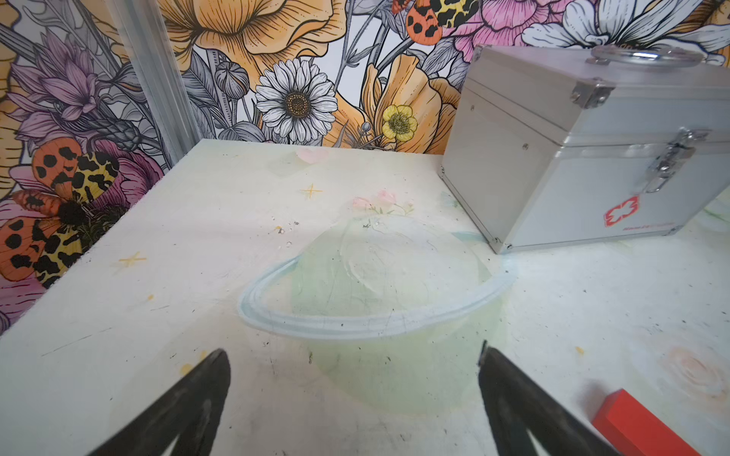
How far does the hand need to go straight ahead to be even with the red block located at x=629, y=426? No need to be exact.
~1 in
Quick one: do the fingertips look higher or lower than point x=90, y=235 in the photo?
lower
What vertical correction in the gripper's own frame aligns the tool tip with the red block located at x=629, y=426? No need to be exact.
4 in down
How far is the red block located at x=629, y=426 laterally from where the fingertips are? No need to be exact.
7 in to the right
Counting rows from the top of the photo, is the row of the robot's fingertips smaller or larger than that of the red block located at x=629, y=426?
smaller
